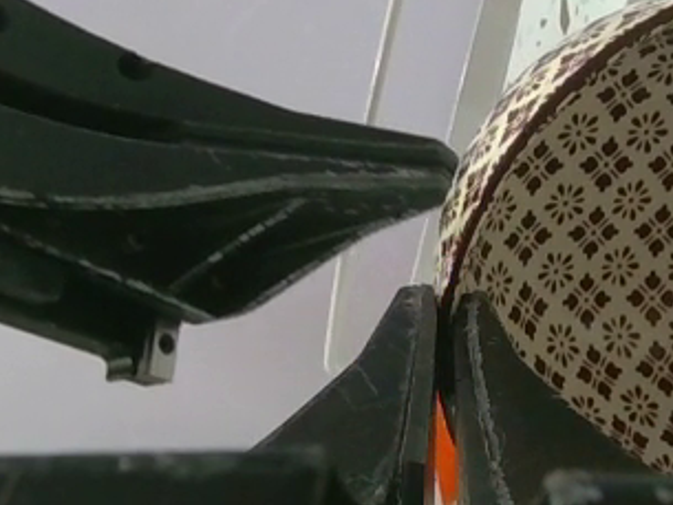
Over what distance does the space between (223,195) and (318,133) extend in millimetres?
27

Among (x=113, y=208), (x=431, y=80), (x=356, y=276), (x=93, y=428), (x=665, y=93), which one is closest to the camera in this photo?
(x=665, y=93)

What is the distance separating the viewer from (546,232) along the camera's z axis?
0.556 ft

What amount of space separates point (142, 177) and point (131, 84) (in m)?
0.024

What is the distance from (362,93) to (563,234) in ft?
1.655

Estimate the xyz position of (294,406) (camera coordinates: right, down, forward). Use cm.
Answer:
(-3.6, 13.8, 80.0)

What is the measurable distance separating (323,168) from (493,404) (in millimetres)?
123

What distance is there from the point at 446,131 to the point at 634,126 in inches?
20.21

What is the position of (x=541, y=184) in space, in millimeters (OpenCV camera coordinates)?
(40, -13, 165)

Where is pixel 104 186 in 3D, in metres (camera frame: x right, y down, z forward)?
(-0.050, -0.015, 0.197)

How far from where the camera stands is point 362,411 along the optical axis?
0.304 feet

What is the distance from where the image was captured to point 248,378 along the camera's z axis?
30.76 inches

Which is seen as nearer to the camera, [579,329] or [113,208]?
[579,329]

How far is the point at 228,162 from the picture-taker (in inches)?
8.10

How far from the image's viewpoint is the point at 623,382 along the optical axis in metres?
0.181

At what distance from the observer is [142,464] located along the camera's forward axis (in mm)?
36

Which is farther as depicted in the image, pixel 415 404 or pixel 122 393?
pixel 122 393

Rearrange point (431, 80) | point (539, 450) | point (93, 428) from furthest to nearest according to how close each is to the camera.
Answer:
point (93, 428)
point (431, 80)
point (539, 450)

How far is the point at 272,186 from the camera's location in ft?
0.676

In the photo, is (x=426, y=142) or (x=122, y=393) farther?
(x=122, y=393)

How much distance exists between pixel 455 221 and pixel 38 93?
0.108 meters

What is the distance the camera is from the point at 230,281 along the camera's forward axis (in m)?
0.234

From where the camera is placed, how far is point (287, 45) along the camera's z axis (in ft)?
2.100
